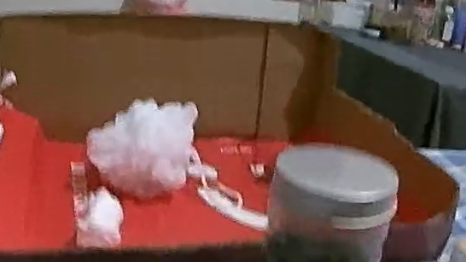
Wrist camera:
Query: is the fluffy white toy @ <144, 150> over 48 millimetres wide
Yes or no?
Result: Yes
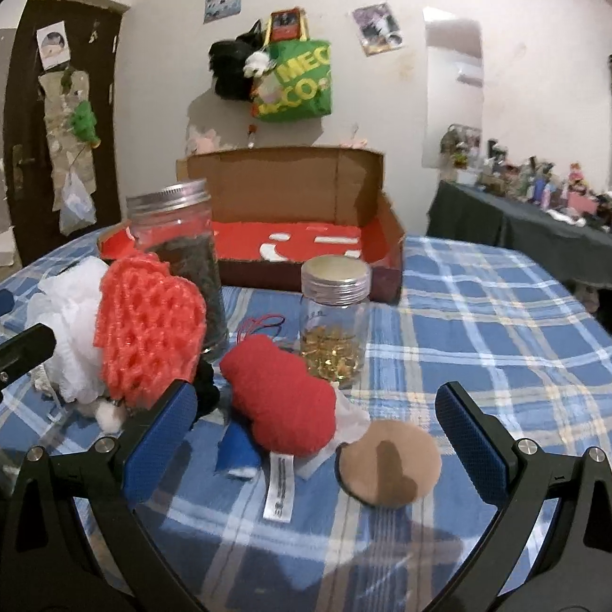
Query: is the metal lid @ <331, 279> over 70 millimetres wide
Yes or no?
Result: No
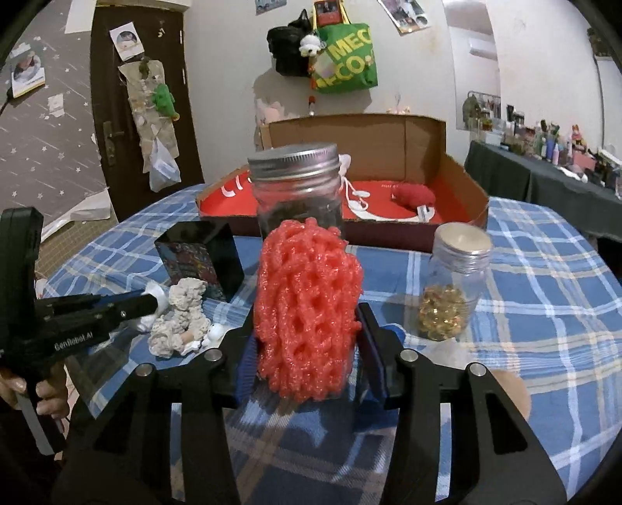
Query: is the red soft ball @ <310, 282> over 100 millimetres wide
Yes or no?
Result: No
